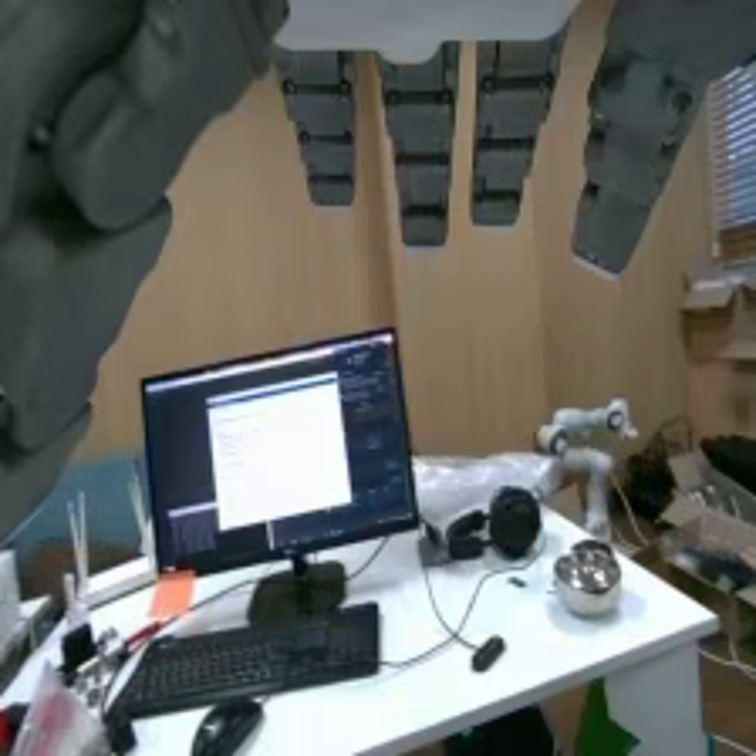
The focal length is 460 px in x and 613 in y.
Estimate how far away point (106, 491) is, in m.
2.258
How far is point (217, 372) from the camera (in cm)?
97.3
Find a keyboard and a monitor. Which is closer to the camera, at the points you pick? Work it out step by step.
Keyboard: pixel (345, 642), depth ≈ 79.7 cm
Monitor: pixel (298, 453), depth ≈ 97.1 cm
Depths: 79.7 < 97.1
Closer: keyboard
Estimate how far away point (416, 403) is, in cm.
261.1
